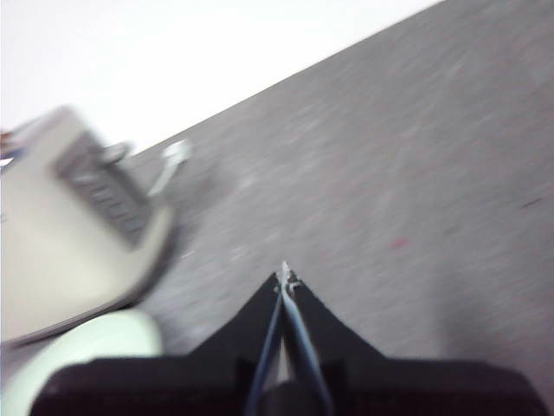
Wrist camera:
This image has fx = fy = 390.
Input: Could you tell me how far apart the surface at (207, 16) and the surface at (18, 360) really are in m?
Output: 0.604 m
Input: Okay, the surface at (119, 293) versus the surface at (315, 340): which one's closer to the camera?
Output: The surface at (315, 340)
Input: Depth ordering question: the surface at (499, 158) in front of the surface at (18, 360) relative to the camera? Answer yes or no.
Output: Yes
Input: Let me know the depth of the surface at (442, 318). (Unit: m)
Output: 0.231 m
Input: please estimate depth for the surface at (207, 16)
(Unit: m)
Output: 0.707 m
